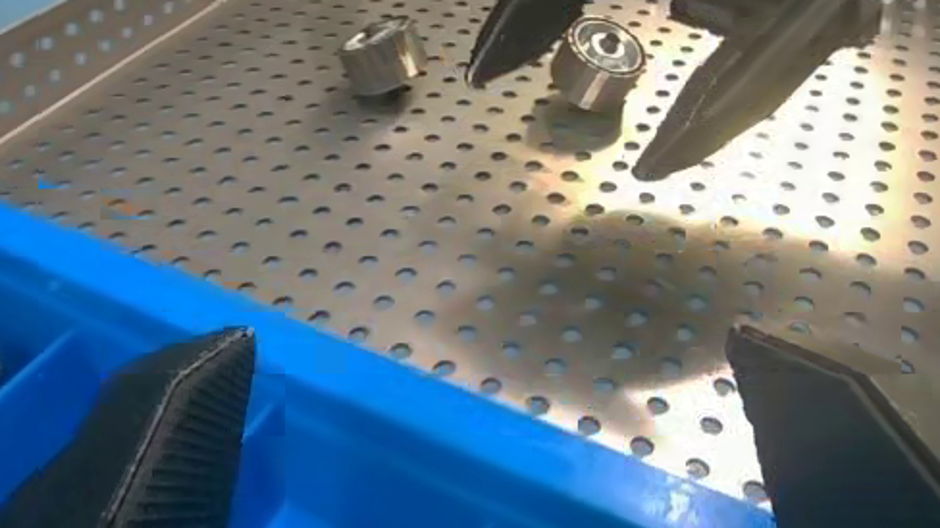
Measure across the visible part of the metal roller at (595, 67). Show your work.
Actual size: about 3.9 cm
Opposite edges: (574, 105), (619, 26)
Size in the image = sqrt((619 - 574)^2 + (105 - 26)^2) = 91 px
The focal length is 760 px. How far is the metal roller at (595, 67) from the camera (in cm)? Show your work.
Depth = focal length * actual size / size in the image = 760 * 3.9 / 91 = 32.6 cm
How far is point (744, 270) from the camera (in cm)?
25.2
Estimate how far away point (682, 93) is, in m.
0.211
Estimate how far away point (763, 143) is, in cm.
30.5
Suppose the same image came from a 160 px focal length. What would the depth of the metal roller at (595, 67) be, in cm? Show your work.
Depth = focal length * actual size / size in the image = 160 * 3.9 / 91 = 6.9 cm
